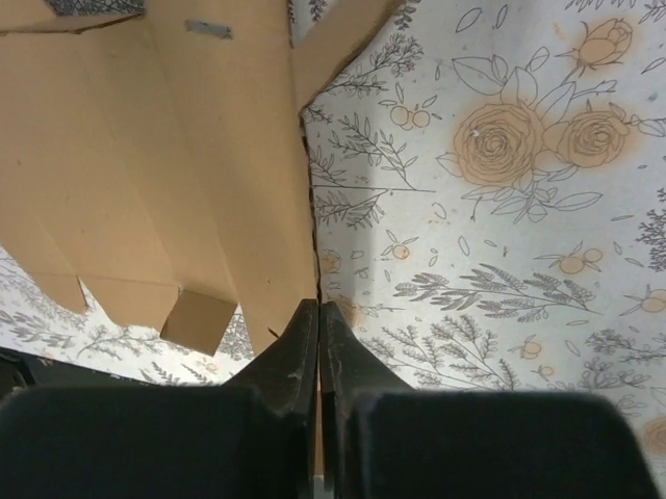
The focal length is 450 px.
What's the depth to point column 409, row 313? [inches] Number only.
11.0

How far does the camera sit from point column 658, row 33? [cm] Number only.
18.2

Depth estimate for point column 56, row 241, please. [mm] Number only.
321

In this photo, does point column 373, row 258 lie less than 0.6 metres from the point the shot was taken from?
Yes

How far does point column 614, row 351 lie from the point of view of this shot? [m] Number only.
0.258

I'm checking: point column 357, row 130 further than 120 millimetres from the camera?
Yes

